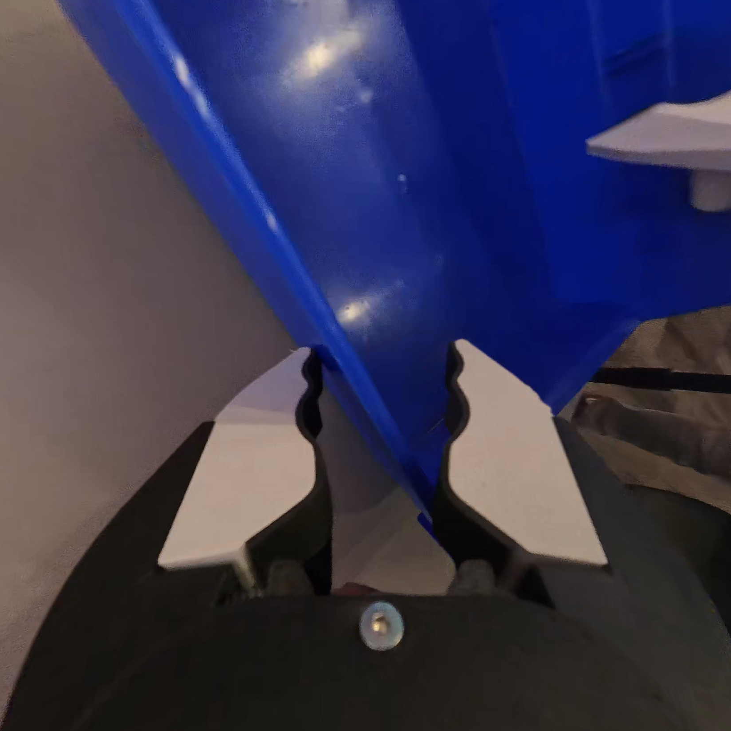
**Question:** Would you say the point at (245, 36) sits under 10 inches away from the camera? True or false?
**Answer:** true

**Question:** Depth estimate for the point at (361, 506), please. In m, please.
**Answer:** 0.213 meters

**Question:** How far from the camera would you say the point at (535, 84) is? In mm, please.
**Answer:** 193 millimeters

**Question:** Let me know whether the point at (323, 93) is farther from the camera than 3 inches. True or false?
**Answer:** true

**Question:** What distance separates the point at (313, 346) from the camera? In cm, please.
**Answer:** 11.8 centimeters

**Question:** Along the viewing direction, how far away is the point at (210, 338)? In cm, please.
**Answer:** 17.8 centimeters

